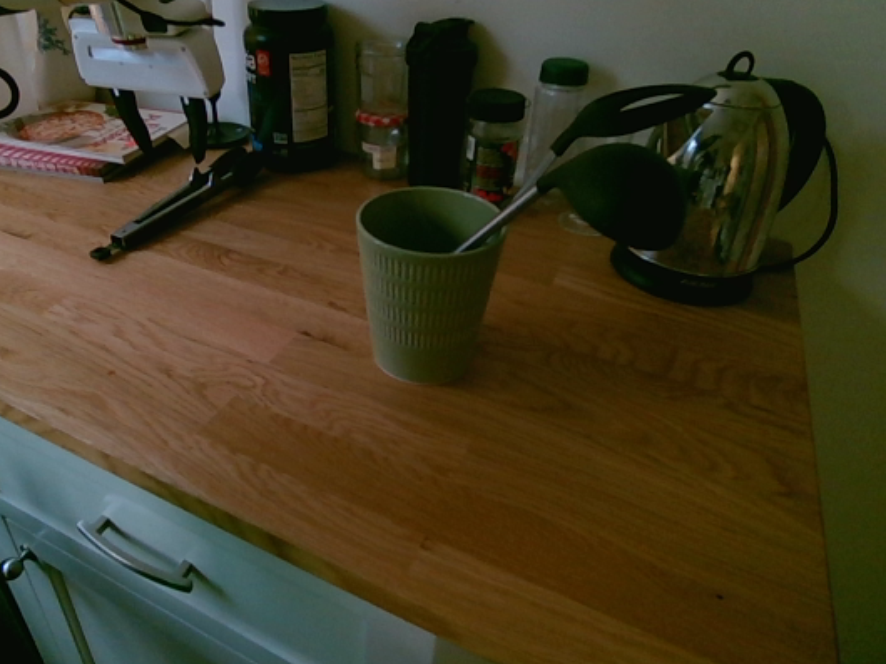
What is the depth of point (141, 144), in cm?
86.9
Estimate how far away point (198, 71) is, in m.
0.739
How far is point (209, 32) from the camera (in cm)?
74.8
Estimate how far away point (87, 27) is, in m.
0.773
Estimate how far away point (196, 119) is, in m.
0.810
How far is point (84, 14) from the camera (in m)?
0.779
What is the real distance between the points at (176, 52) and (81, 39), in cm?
13.6
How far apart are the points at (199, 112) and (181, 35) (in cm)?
11.0
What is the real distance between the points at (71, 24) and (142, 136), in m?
0.155
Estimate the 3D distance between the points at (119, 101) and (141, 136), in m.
0.053
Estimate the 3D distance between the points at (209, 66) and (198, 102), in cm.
6.6
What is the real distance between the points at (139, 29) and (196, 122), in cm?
13.0
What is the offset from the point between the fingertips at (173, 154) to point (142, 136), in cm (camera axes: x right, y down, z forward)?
-3.9, -2.4, -0.2
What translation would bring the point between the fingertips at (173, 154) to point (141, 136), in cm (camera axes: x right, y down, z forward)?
-4.1, -2.3, -0.5
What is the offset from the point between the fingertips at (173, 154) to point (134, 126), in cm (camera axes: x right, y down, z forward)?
-4.5, -3.4, -1.9
